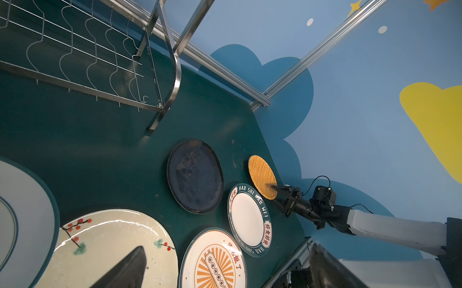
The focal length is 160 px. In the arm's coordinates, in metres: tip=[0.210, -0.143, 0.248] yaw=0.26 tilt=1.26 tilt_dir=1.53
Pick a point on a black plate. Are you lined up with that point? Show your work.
Black plate: pixel (195, 175)
Where the gripper would land if it went straight down: (111, 279)
Error right in the picture ≈ 0.103 m
Error up in the picture ≈ 0.201 m
Picture right, in the arm's axes = (cos(yaw), sin(yaw)) = (cos(0.26), sin(0.26)) = (0.966, 0.257)
Picture up, in the arm's axes = (-sin(yaw), cos(yaw)) = (-0.257, 0.966)
Move = error right * picture right + error up * picture up = 0.103 * (0.966, 0.257) + 0.201 * (-0.257, 0.966) = (0.048, 0.221) m
Goal = tip + move = (0.210, -0.143) + (0.048, 0.221) = (0.258, 0.078) m
Length of the move = sqrt(0.048^2 + 0.221^2) = 0.226 m
Lined up (within 0.02 m)? 0.226 >= 0.02, so no
